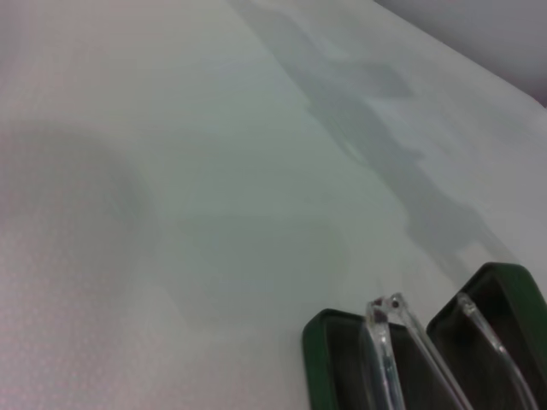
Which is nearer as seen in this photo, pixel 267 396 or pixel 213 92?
pixel 267 396

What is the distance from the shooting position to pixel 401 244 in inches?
13.72

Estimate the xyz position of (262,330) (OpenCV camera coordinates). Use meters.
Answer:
(-0.008, 0.059, 0.246)

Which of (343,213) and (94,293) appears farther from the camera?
(343,213)

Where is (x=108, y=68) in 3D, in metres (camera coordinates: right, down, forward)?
(-0.100, -0.081, 0.306)

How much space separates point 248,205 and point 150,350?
0.108m

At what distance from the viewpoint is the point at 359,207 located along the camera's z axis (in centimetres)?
35.1

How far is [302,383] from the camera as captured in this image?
239 mm

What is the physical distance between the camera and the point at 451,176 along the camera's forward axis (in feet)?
1.477

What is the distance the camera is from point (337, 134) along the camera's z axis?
0.395m

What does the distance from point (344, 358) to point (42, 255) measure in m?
0.136

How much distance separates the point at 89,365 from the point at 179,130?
0.152 metres

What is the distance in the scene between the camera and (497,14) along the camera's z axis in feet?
2.076

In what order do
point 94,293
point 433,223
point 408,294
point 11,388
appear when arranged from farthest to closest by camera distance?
point 433,223 → point 408,294 → point 94,293 → point 11,388

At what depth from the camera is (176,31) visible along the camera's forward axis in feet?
1.210

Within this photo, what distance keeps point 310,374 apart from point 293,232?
8.9 cm

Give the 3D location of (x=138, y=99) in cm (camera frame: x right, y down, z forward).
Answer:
(-8.2, -6.2, 30.3)

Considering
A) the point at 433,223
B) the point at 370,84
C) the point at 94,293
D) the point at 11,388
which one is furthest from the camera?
the point at 370,84

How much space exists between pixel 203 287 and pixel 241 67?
19.8cm

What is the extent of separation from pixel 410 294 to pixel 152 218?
0.541ft

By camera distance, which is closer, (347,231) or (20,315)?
(20,315)

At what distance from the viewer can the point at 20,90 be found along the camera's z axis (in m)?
0.261

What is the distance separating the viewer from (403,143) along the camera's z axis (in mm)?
442
